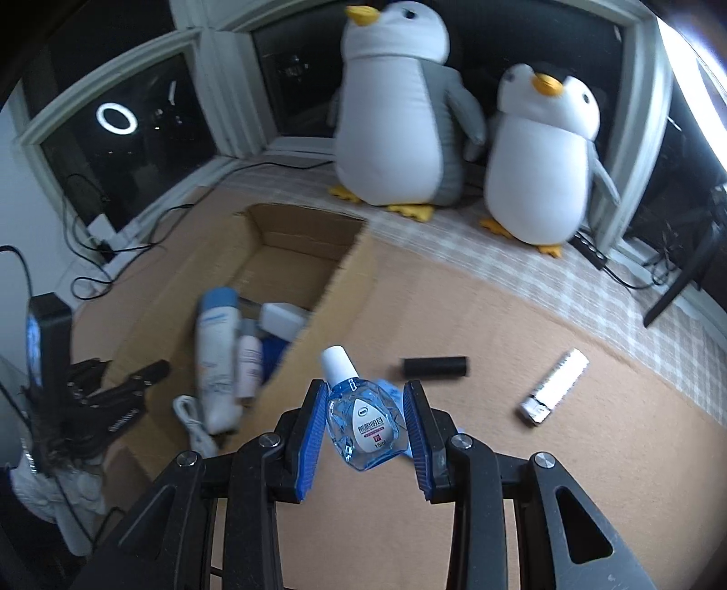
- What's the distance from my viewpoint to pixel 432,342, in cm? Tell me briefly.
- The photo places pixel 432,342 at a depth of 23.1 centimetres.
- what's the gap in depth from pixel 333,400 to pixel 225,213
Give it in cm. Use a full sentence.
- How much farther pixel 225,213 is than pixel 333,400 from the camera: 28.9 centimetres.
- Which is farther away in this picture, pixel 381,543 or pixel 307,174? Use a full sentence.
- Out of pixel 381,543 and pixel 307,174, the one further from the camera is pixel 307,174.
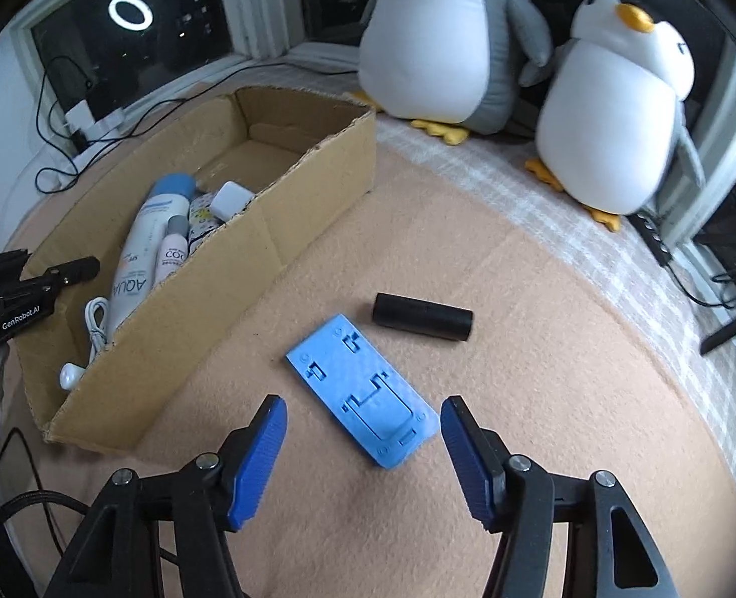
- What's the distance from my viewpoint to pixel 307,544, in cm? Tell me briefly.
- The photo places pixel 307,544 at a depth of 10.9 centimetres.
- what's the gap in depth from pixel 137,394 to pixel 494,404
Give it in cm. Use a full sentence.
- How much farther pixel 494,404 is than pixel 137,394 from the camera: 2.9 centimetres.
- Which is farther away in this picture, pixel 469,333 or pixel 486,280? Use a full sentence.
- Out of pixel 469,333 and pixel 486,280, the one further from the camera is pixel 486,280.
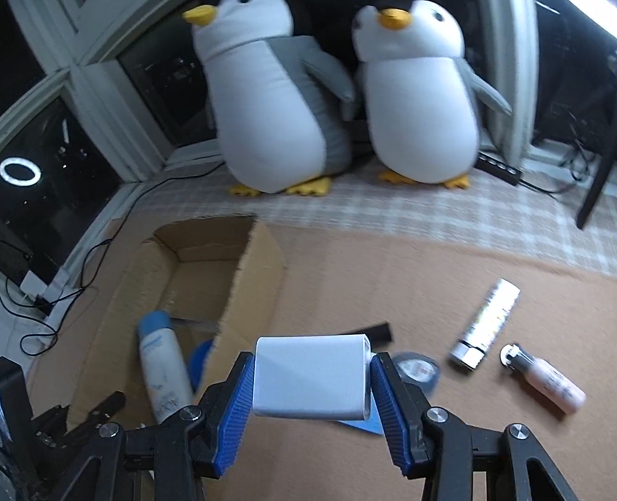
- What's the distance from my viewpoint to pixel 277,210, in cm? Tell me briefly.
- The photo places pixel 277,210 at a depth of 35.5 centimetres.
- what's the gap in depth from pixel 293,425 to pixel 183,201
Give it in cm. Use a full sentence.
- How much farther pixel 183,201 is than pixel 293,425 from the camera: 27.8 centimetres.
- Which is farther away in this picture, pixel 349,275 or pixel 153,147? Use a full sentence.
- Out of pixel 349,275 and pixel 153,147, the one further from the camera is pixel 153,147.
